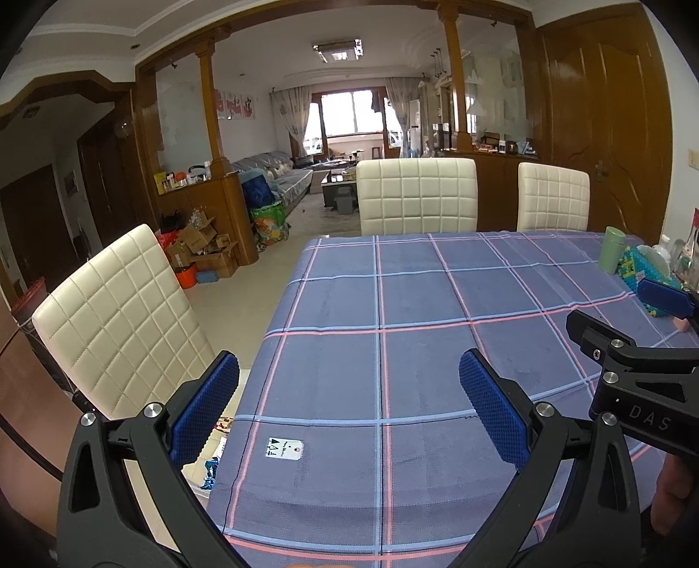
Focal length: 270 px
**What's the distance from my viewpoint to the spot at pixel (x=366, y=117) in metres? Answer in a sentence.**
The range from the camera to the spot at pixel (x=366, y=117) is 5.16 meters.

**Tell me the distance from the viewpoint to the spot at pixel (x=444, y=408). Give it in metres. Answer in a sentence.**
The spot at pixel (x=444, y=408) appears at a camera distance of 0.29 meters.

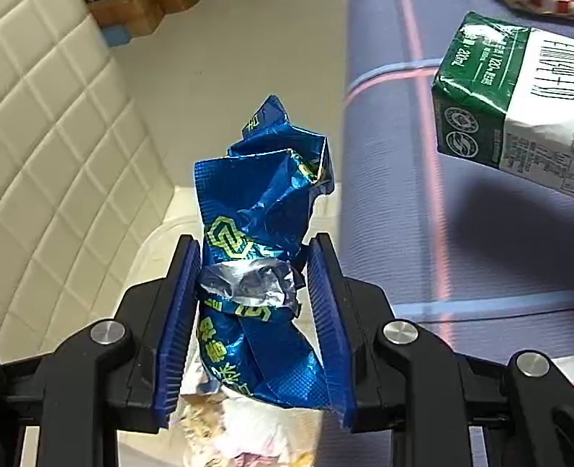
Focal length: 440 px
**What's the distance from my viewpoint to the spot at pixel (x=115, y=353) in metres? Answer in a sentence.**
The range from the camera to the spot at pixel (x=115, y=353) is 0.07 meters.

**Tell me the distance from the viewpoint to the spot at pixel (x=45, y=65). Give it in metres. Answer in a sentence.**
The spot at pixel (x=45, y=65) appears at a camera distance of 0.39 meters.

